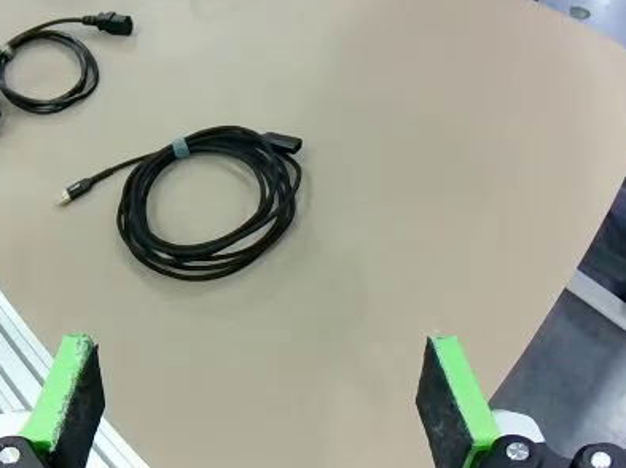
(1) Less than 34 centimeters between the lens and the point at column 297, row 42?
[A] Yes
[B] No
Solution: B
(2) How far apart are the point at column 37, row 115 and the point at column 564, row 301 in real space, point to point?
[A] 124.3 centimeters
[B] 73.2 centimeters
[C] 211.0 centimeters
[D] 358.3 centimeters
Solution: A
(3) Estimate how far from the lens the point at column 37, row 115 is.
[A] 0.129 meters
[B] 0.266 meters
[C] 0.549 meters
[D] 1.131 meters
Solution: C
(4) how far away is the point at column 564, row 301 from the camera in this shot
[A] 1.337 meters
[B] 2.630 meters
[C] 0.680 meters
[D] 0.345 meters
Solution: A
